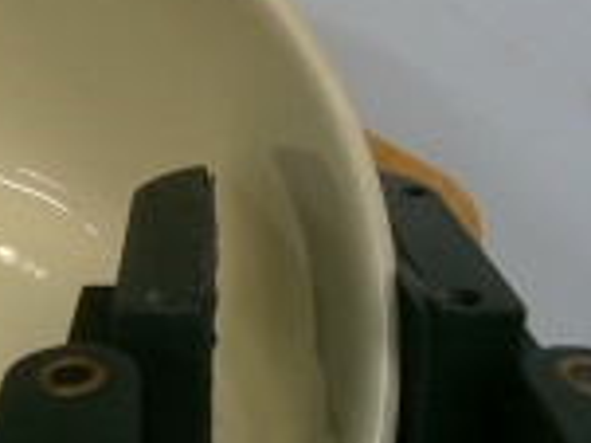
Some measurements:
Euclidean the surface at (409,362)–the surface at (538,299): 0.078 metres
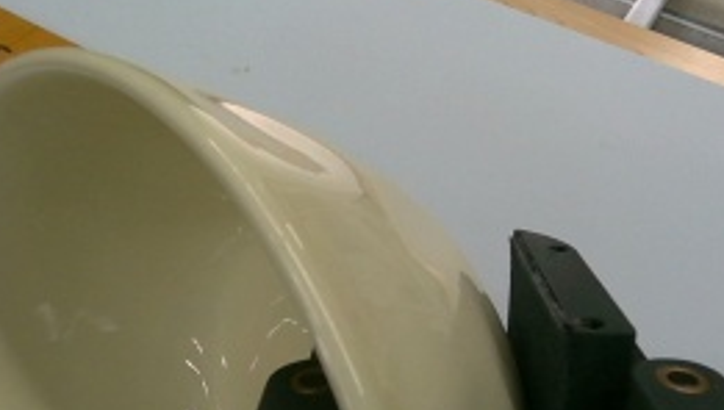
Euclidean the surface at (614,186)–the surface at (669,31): 1.622 metres
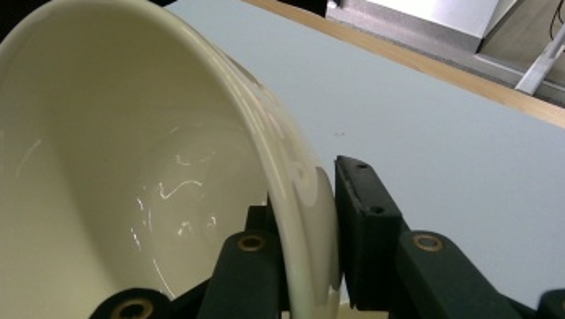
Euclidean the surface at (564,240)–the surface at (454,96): 0.177 metres
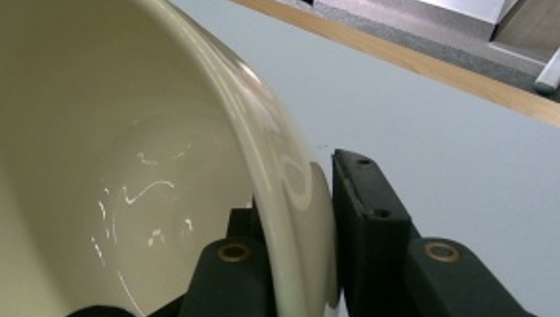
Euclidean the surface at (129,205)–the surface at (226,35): 0.343 metres
